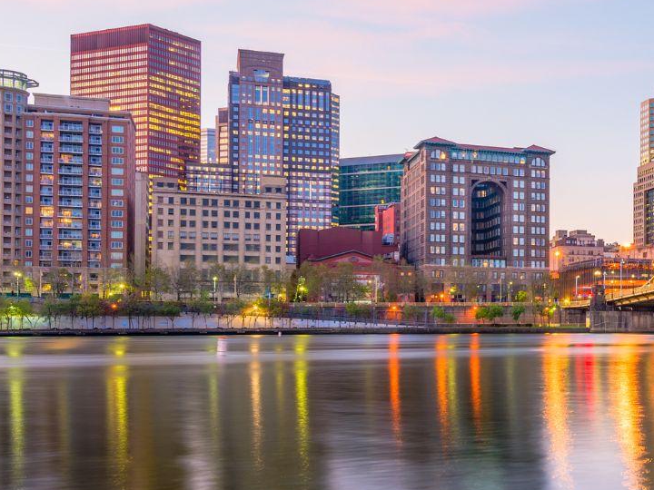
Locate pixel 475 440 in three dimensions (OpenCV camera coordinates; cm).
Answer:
(304, 401, 1705)

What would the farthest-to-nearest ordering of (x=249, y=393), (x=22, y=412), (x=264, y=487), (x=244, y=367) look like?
1. (x=244, y=367)
2. (x=249, y=393)
3. (x=22, y=412)
4. (x=264, y=487)

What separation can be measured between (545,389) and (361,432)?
12684 mm

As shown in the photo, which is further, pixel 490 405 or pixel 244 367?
pixel 244 367

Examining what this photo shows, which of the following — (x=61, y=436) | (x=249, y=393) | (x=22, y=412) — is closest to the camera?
(x=61, y=436)

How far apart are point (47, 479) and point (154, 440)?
4.28m

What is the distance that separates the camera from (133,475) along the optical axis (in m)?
13.4

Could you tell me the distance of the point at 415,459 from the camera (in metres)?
14.8

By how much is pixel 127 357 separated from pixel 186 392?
2615cm

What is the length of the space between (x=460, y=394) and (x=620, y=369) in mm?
15654

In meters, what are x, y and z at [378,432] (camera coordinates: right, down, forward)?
(1.12, 4.12, 18.24)

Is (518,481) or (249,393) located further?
(249,393)

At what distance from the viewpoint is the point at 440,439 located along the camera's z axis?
17.1m

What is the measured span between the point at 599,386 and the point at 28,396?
1990 cm

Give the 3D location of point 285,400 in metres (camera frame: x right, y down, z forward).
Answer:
(-1.26, 4.74, 25.24)

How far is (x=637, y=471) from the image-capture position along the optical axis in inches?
541

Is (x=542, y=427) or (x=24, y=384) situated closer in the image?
(x=542, y=427)

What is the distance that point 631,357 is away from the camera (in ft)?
170

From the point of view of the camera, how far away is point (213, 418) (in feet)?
68.6

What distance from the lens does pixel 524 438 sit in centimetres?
1738

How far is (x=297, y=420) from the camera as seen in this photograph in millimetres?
20374

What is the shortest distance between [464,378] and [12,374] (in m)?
20.1

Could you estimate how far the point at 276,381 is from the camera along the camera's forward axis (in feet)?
107
